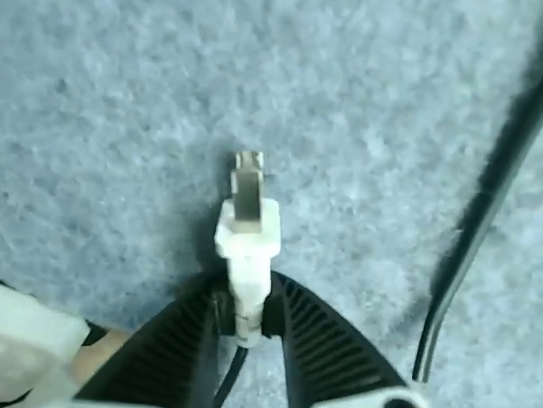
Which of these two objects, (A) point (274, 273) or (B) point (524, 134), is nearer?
(B) point (524, 134)

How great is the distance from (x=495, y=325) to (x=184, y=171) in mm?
93

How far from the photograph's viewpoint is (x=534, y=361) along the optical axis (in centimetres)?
11.6

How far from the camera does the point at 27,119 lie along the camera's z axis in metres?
0.099

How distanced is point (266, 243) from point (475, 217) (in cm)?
5.1

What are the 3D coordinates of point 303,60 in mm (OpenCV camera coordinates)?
(7, -30, 86)

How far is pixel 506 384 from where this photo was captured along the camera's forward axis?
0.121 metres

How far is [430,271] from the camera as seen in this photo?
10.6 cm

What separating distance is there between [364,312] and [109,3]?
0.098m

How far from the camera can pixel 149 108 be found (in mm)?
94

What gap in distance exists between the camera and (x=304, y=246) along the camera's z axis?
0.107 metres

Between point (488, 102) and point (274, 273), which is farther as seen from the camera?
point (274, 273)

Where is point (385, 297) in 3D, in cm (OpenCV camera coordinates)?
(3.1, 2.5, 11.1)

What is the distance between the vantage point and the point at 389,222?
101 millimetres

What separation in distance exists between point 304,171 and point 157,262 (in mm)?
49

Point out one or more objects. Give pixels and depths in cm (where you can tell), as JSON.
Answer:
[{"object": "black cable", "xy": [484, 202]}, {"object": "white two-prong plug", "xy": [247, 229], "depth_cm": 9.2}]

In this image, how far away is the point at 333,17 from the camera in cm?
8.2
